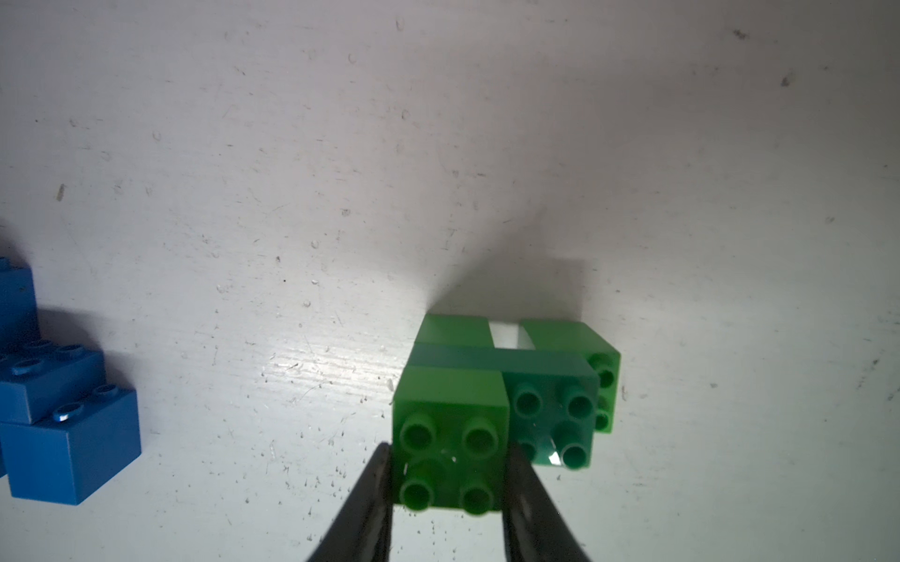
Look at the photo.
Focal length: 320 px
<question>Is the gripper going to be short of the small green brick located at (454, 324) even after moving 0.04 m in the direction it points? Reply YES or NO.</question>
<answer>YES.</answer>
<question>What translation of the gripper, in its own frame, lands the fingertips on the small green lego cube located at (451, 404)?</question>
<answer>Right: 0.000 m, up: 0.021 m, back: 0.001 m.</answer>
<question>how much to move the arm left or right and up or down so it lines up with the small green brick located at (454, 324)</question>
<answer>Right: 0.002 m, up: 0.003 m.</answer>
